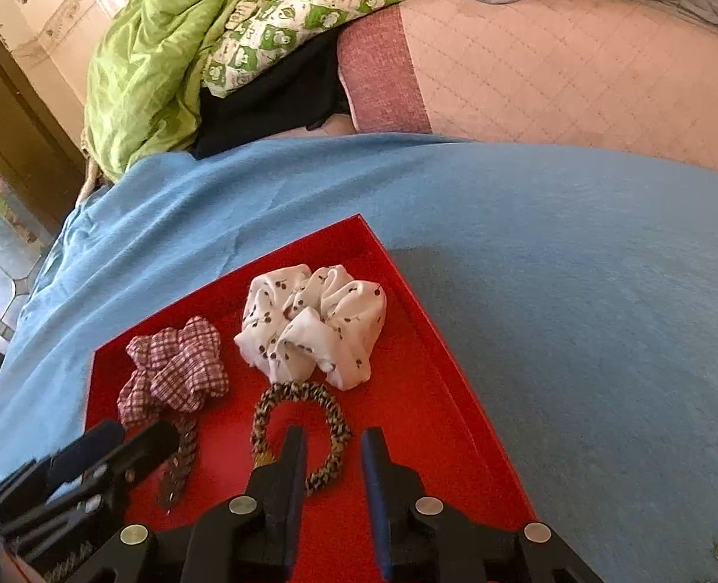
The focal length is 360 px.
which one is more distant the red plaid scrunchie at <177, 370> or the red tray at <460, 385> Looks like the red plaid scrunchie.
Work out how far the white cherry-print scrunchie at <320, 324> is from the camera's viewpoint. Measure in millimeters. 174 millimeters from the camera.
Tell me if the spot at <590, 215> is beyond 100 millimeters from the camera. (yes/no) Yes.
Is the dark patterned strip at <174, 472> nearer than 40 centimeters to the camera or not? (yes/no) Yes.
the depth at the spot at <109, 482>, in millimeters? 98 millimeters, roughly.
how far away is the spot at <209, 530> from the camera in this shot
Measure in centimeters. The depth is 5.8 centimeters.
